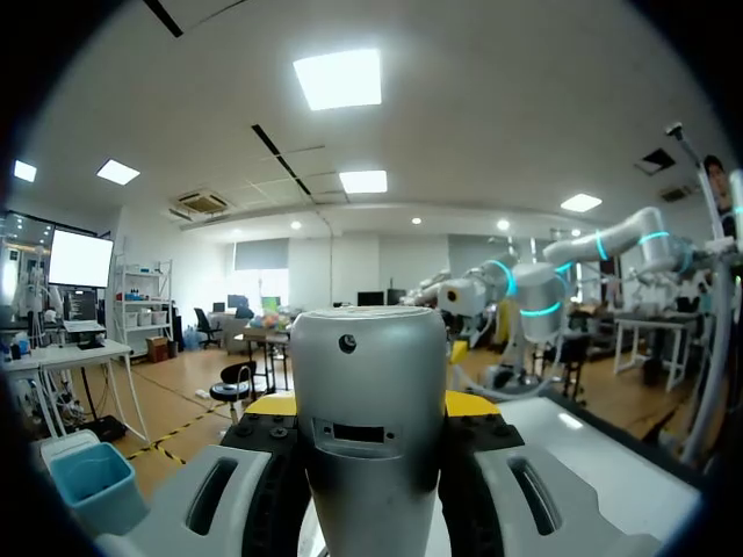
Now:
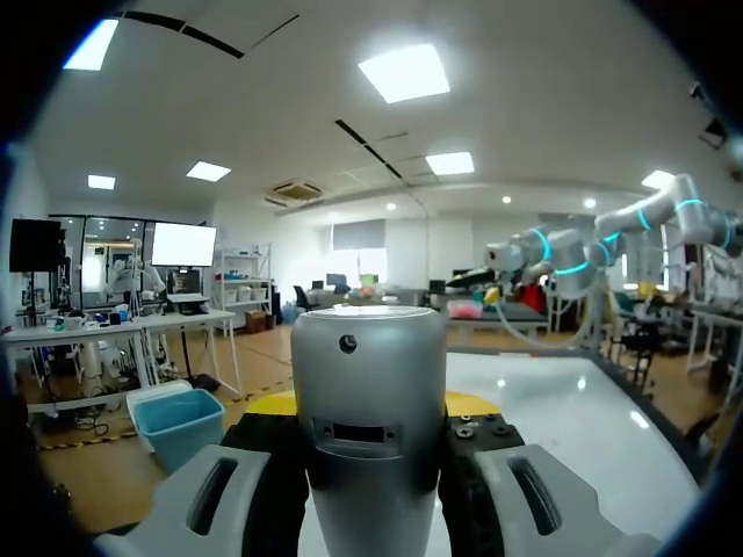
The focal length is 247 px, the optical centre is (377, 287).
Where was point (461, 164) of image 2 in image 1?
[374, 182]
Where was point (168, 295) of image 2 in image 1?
[65, 322]
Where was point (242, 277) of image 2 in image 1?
[142, 298]
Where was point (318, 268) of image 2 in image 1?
[219, 289]
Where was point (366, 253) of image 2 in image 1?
[268, 274]
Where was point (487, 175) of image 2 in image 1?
[400, 196]
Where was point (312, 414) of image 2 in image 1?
on the gripper
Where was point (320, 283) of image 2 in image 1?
[222, 306]
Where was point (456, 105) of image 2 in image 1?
[384, 119]
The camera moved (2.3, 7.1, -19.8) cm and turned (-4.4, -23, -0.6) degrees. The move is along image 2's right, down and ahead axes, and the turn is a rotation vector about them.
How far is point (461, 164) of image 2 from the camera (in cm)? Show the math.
Same point in image 1: (374, 182)
Lens distortion: too large to triangulate
Depth ≈ 302.5 cm
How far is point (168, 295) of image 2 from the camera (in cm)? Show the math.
Same point in image 1: (65, 322)
Lens distortion: too large to triangulate
Depth ≈ 149.1 cm
